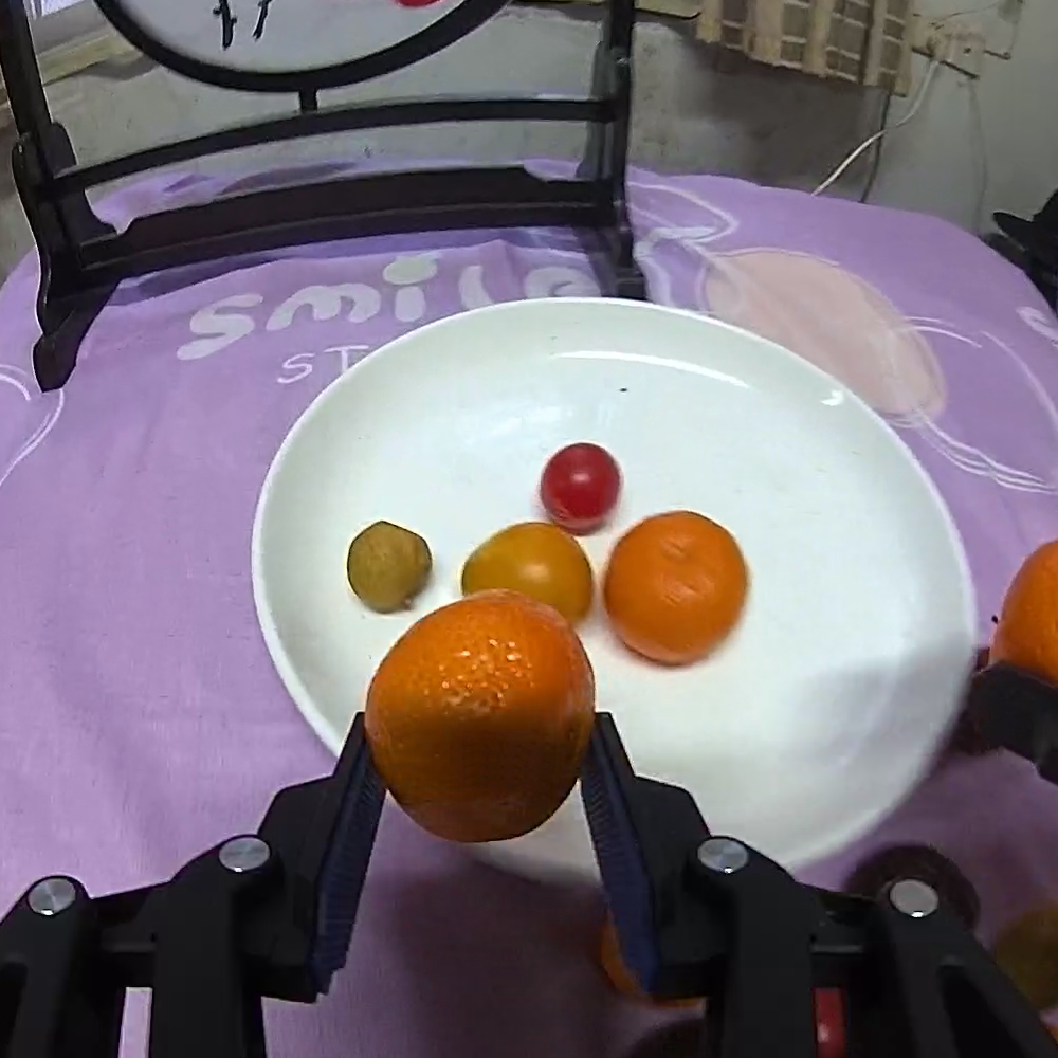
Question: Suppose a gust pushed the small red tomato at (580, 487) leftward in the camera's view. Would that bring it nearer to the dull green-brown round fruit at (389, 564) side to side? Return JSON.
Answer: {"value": "yes"}

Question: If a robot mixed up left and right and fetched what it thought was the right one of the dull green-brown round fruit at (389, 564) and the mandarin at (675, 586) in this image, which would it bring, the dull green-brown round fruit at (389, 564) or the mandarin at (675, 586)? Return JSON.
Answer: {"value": "the dull green-brown round fruit"}

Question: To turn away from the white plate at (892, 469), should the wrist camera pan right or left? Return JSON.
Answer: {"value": "left"}

